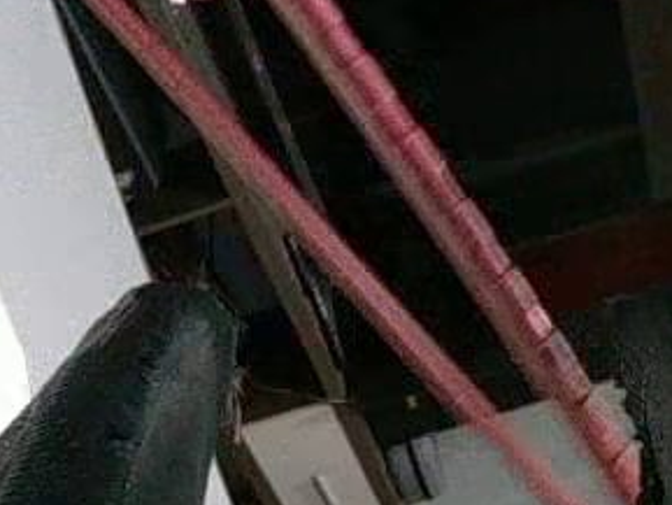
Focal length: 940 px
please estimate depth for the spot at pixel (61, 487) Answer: about 66 mm
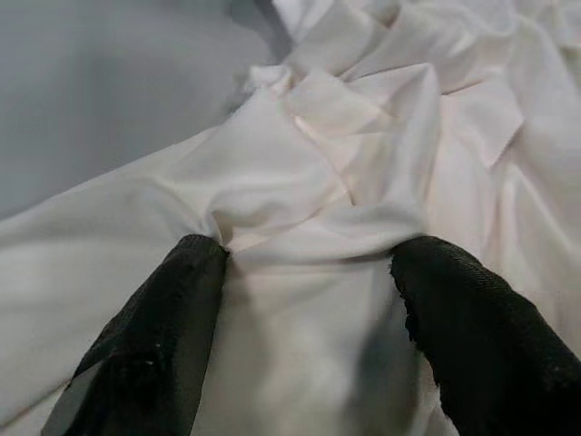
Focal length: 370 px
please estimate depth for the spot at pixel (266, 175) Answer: about 112 mm
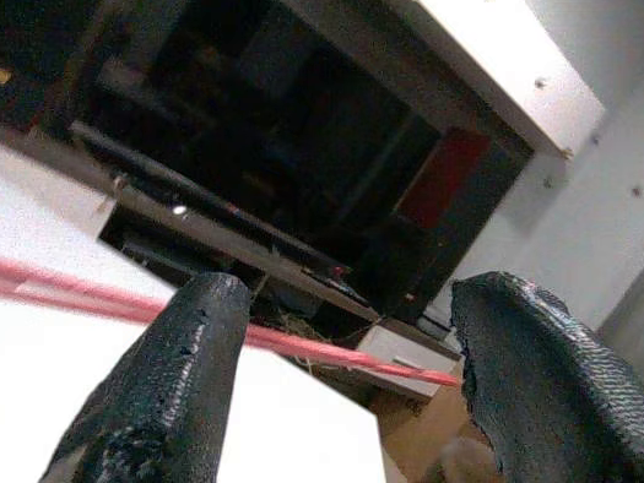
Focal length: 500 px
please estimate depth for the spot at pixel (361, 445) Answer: about 593 mm
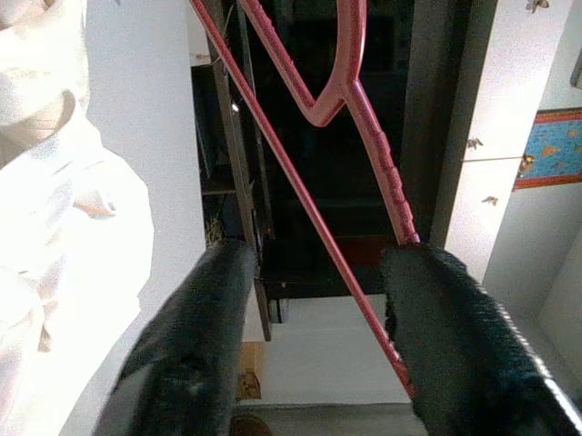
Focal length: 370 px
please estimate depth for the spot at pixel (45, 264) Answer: about 211 mm
